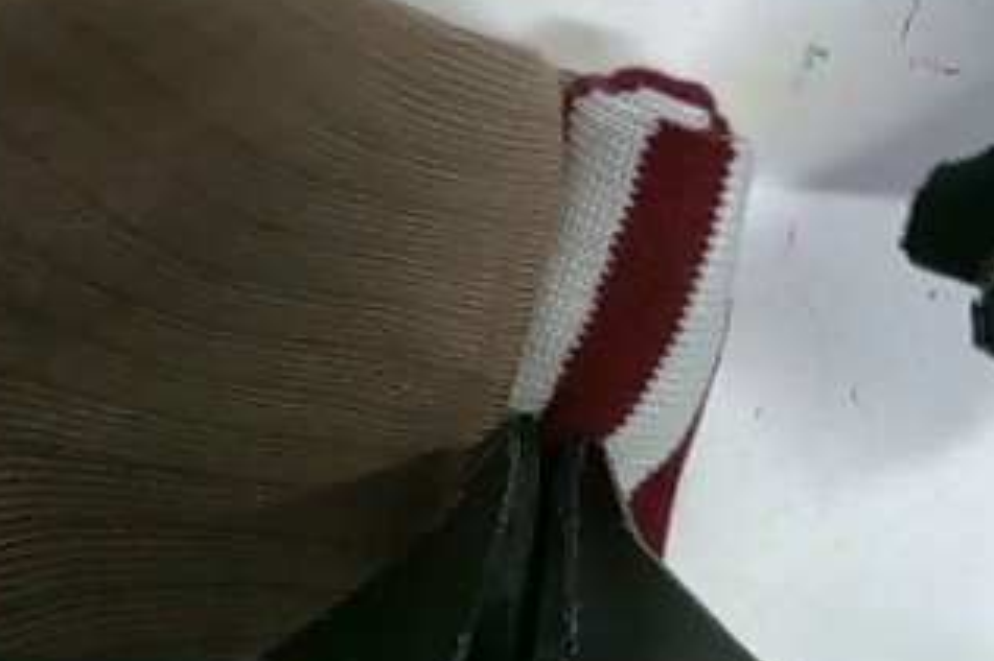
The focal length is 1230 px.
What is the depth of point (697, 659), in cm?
8.1
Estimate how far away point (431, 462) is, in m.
0.146
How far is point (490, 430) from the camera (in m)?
0.150
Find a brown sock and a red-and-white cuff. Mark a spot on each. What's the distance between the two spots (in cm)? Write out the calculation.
Brown sock: at (14, 183), depth ≈ 11.1 cm
Red-and-white cuff: at (644, 252), depth ≈ 15.0 cm
Gap across the image ≈ 5.9 cm
Depth gap = 15.0 − 11.1 = 3.9 cm
Distance = √(gap across the image² + depth gap²) = √(5.9² + 3.9²) = 7.1 cm
